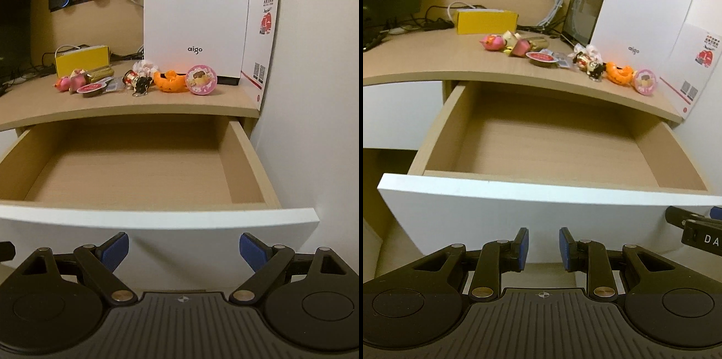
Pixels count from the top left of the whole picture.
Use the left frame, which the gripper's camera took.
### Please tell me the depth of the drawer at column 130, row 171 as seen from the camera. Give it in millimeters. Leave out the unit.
367

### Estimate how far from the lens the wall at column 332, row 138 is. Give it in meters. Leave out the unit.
0.149

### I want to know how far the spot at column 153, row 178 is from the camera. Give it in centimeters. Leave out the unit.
35.5

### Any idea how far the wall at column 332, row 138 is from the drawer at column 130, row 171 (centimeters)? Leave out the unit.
31.1

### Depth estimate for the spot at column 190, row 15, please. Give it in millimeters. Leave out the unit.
310

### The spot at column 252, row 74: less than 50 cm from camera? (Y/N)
Y

